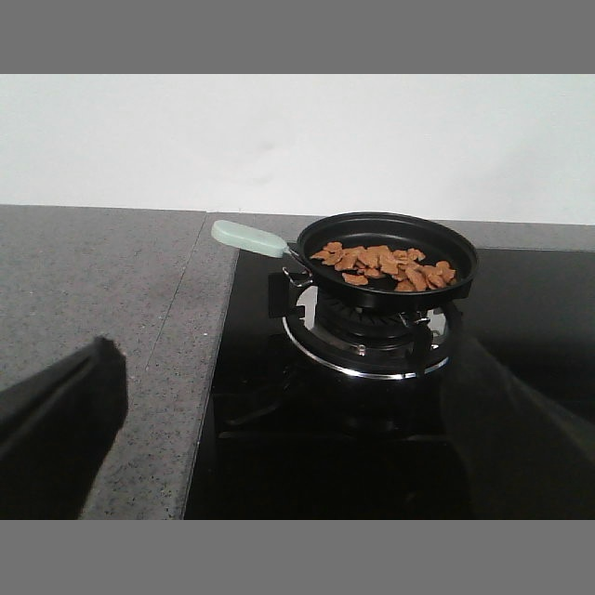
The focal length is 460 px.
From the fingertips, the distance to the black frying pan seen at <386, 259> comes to 330 mm.
